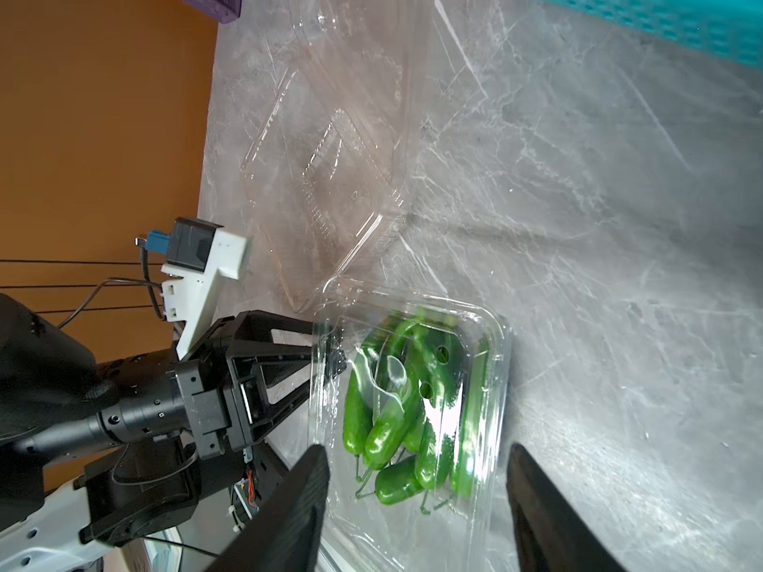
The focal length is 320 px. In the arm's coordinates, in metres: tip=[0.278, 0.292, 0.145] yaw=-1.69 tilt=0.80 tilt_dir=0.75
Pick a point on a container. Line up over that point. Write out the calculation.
Container: at (382, 537)
Spot straight below the gripper: (548, 373)
Error right in the image ≈ -0.142 m
Error up in the image ≈ -0.158 m
Image right, in the arm's axes = (cos(yaw), sin(yaw)) = (cos(-1.69), sin(-1.69)) = (-0.119, -0.993)
Image up, in the arm's axes = (-sin(yaw), cos(yaw)) = (0.993, -0.119)
Move = error right × image right + error up × image up = -0.142 × (-0.119, -0.993) + (-0.158) × (0.993, -0.119) = (-0.140, 0.160) m
Goal = tip + move = (0.278, 0.292) + (-0.140, 0.160) = (0.138, 0.452) m
Distance to move = √((-0.140)² + 0.160²) = 0.213 m
Lined up before moving (within 0.02 m)? 0.213 ≥ 0.02, so no
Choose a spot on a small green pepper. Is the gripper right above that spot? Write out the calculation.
Small green pepper: at (397, 485)
Spot straight below the gripper: (548, 373)
Error right in the image ≈ -0.093 m
Error up in the image ≈ -0.082 m
Image right, in the arm's axes = (cos(yaw), sin(yaw)) = (cos(-1.69), sin(-1.69)) = (-0.119, -0.993)
Image up, in the arm's axes = (-sin(yaw), cos(yaw)) = (0.993, -0.119)
Move = error right × image right + error up × image up = -0.093 × (-0.119, -0.993) + (-0.082) × (0.993, -0.119) = (-0.070, 0.102) m
Goal = tip + move = (0.278, 0.292) + (-0.070, 0.102) = (0.208, 0.394) m
Distance to move = √((-0.070)² + 0.102²) = 0.124 m
Lined up (within 0.02 m)? 0.124 ≥ 0.02, so no
